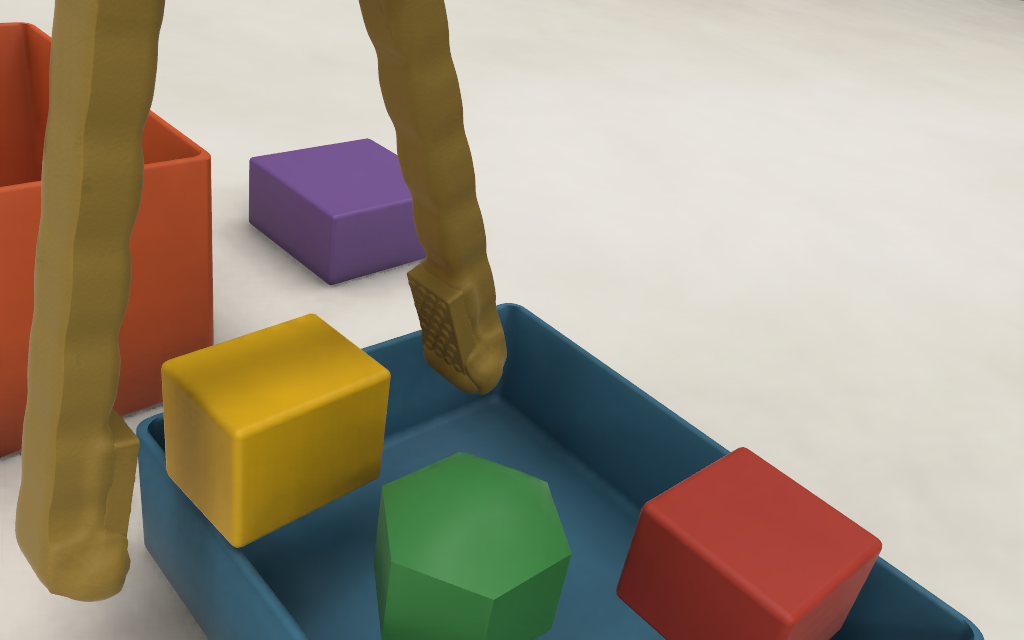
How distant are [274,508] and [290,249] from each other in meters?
0.225

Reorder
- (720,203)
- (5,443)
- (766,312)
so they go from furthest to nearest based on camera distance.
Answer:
(720,203) → (766,312) → (5,443)

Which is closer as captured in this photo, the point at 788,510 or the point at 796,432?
the point at 788,510

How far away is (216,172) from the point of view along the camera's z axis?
1.582 ft

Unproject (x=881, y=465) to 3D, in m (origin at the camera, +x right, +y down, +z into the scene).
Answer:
(0.145, 0.057, 0.353)

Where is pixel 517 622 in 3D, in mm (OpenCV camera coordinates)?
(1, 64, 189)

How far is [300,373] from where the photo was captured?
0.690 feet

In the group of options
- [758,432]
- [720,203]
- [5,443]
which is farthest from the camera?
[720,203]

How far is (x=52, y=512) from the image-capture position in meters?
0.180

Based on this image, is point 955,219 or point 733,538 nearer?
point 733,538

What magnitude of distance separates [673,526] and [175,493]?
12.3 centimetres

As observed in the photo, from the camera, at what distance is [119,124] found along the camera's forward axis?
0.150 m

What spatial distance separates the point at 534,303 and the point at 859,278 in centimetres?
20.0

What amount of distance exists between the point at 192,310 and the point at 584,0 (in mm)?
825

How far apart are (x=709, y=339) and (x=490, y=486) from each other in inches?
9.68

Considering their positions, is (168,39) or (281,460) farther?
(168,39)

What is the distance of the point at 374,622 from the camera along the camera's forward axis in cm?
24.8

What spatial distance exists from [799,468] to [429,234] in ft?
0.626

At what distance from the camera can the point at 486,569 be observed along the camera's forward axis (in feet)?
0.585

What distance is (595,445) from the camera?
1.017ft

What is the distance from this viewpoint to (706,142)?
65.8 centimetres

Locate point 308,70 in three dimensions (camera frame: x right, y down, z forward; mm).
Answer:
(-148, -181, 653)

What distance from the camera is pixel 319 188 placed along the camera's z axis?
0.404 metres
